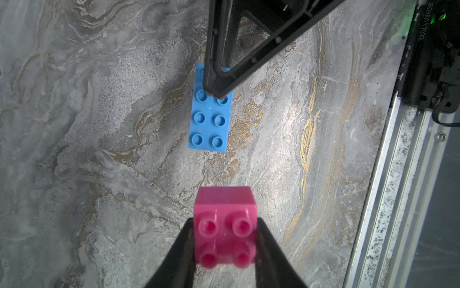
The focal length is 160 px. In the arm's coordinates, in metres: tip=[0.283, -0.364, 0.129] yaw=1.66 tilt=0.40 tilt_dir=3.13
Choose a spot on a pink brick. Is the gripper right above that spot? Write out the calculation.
Pink brick: pixel (225, 219)
Where the gripper would land: (226, 227)
Gap right in the image: about -0.001 m
Gap up in the image: about 0.013 m
Image right, in the arm's axes = (cos(yaw), sin(yaw)) = (cos(1.66), sin(1.66)) = (-0.089, 0.996)
Image up, in the arm's axes = (-sin(yaw), cos(yaw)) = (-0.996, -0.089)
Move = gap right * image right + gap up * image up = -0.001 * (-0.089, 0.996) + 0.013 * (-0.996, -0.089) = (-0.013, -0.002) m
Target = tip + move = (0.283, -0.364) + (-0.013, -0.002) = (0.270, -0.366) m
Distance to move = sqrt((-0.013)^2 + (-0.002)^2) = 0.013 m
Lined up (within 0.02 m)? 0.013 < 0.02, so yes
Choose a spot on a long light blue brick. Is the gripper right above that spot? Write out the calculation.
Long light blue brick: pixel (210, 122)
Where the gripper would land: (226, 227)
Gap right in the image: about -0.010 m
Gap up in the image: about 0.059 m
Image right, in the arm's axes = (cos(yaw), sin(yaw)) = (cos(1.66), sin(1.66)) = (-0.089, 0.996)
Image up, in the arm's axes = (-sin(yaw), cos(yaw)) = (-0.996, -0.089)
Move = gap right * image right + gap up * image up = -0.010 * (-0.089, 0.996) + 0.059 * (-0.996, -0.089) = (-0.058, -0.015) m
Target = tip + move = (0.283, -0.364) + (-0.058, -0.015) = (0.225, -0.379) m
Distance to move = sqrt((-0.058)^2 + (-0.015)^2) = 0.060 m
Lined up (within 0.02 m)? 0.060 >= 0.02, so no
